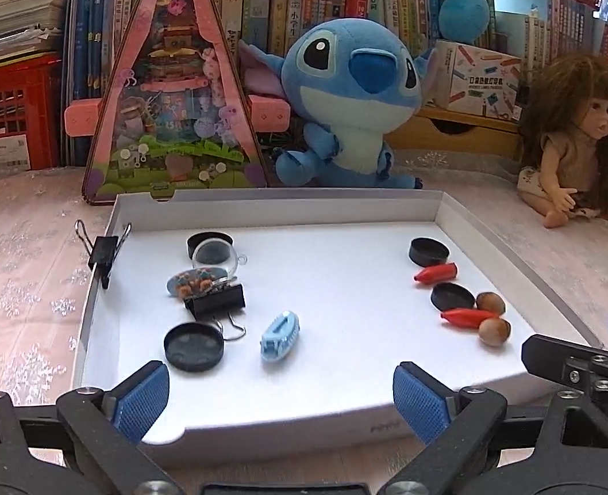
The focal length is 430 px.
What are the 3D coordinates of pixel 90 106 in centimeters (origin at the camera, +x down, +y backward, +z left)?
(-14.5, -38.0, 21.4)

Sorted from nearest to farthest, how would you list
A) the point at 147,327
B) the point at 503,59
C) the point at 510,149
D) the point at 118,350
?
1. the point at 118,350
2. the point at 147,327
3. the point at 503,59
4. the point at 510,149

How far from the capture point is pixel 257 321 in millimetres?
263

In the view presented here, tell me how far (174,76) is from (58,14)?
18.2 centimetres

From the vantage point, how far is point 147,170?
39.1 cm

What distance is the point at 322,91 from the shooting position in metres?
0.40

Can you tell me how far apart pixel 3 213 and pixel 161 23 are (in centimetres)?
23.3

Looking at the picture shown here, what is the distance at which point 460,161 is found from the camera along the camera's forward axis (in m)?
0.55

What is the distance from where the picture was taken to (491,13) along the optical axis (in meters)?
0.54

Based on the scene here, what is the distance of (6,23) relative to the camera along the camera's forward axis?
0.33m

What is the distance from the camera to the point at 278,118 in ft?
1.40

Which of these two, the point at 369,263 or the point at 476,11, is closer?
the point at 369,263

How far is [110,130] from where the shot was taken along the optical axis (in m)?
0.36

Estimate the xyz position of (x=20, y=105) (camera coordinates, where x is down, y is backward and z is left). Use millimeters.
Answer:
(-167, -396, 323)

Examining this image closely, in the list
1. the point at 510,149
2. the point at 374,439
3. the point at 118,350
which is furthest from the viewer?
the point at 510,149

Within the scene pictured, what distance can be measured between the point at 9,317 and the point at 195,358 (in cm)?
13.2

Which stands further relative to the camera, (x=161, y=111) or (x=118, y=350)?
(x=161, y=111)

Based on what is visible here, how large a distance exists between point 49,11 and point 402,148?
1.505 ft

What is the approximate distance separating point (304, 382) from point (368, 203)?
0.21m

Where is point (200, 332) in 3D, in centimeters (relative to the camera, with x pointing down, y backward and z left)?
(4.9, -24.1, 6.0)

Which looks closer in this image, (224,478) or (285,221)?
(224,478)

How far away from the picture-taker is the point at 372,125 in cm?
41.9

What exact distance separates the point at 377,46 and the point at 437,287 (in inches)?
9.32
